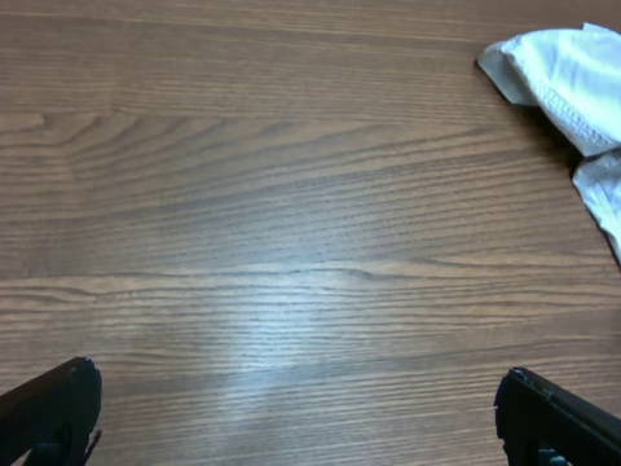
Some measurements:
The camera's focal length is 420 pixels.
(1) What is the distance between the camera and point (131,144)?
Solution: 0.309 m
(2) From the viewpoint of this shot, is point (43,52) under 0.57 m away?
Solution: yep
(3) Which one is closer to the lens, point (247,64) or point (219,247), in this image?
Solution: point (219,247)
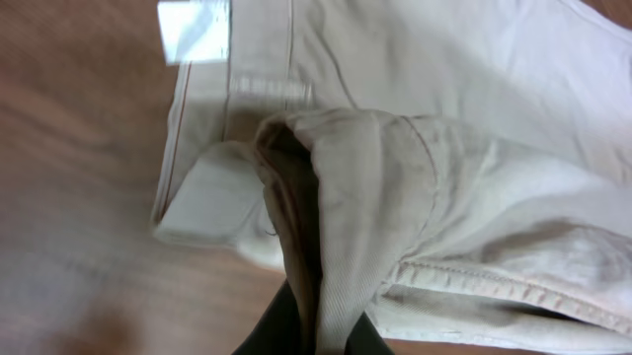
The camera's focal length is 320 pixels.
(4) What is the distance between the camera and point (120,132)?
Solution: 0.199 m
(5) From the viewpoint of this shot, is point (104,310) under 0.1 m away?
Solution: nope
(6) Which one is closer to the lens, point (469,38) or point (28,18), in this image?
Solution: point (28,18)
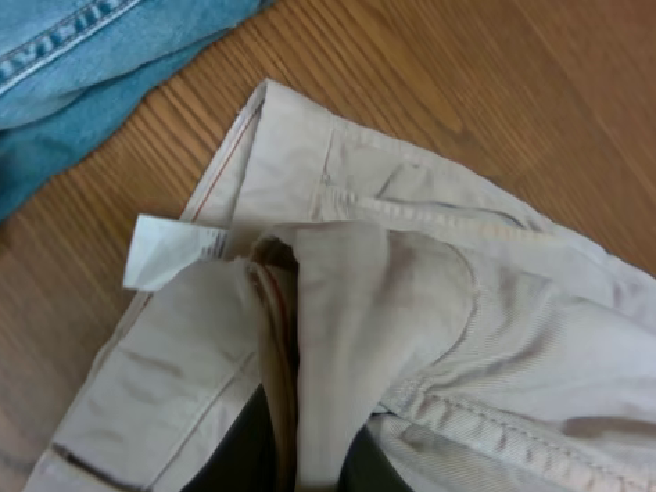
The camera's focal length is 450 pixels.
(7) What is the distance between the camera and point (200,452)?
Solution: 0.203 m
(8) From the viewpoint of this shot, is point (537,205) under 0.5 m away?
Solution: yep
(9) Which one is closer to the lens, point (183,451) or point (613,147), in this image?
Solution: point (183,451)
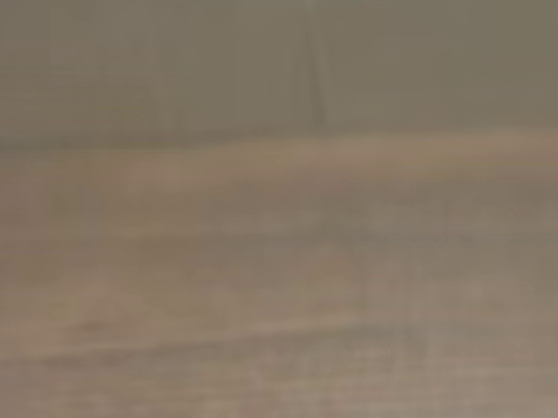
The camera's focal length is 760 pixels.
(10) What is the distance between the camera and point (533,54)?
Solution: 0.573 m
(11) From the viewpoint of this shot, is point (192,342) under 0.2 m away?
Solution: nope
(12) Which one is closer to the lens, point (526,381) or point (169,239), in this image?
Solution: point (526,381)
